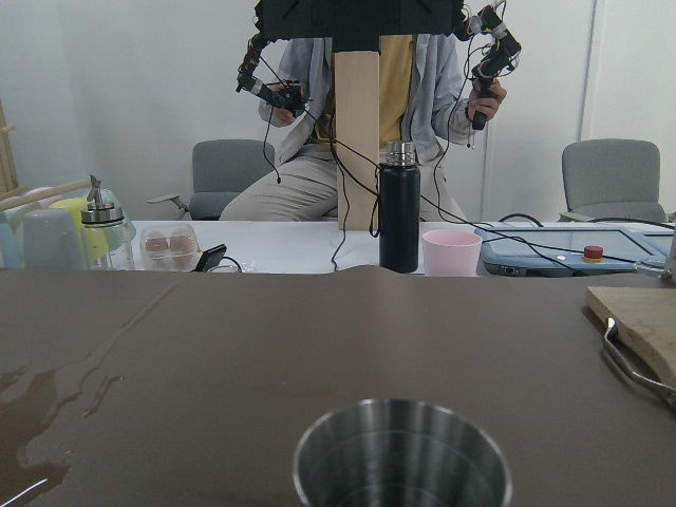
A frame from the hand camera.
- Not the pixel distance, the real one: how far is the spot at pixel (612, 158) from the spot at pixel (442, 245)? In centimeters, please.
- Around 163.6 cm
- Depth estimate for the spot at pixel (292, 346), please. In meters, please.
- Around 0.404 m
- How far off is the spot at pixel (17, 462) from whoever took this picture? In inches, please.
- Around 11.0 in
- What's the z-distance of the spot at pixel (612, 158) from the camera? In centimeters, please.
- Around 190.1 cm
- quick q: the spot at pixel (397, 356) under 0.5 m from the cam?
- Yes
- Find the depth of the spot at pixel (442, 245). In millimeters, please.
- Around 608 mm
